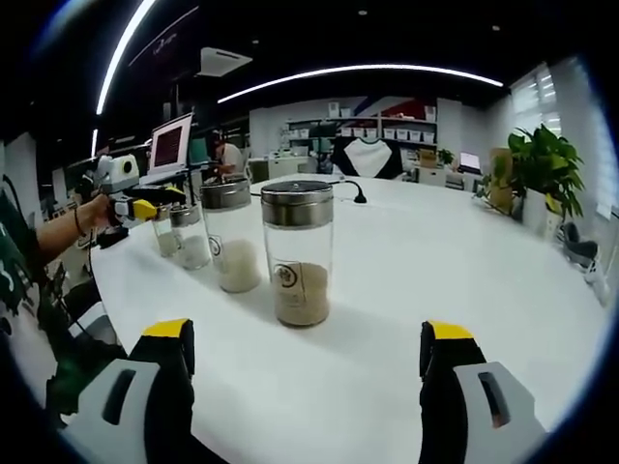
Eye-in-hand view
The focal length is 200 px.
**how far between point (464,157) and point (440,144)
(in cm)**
~181.9 cm

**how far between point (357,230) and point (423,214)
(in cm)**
~22.7 cm

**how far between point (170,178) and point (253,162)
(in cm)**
~323.3 cm

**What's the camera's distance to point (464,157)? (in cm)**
~223.7 cm

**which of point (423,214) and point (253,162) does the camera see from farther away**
Point (253,162)

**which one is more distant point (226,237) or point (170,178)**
Point (170,178)

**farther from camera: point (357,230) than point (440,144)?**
No

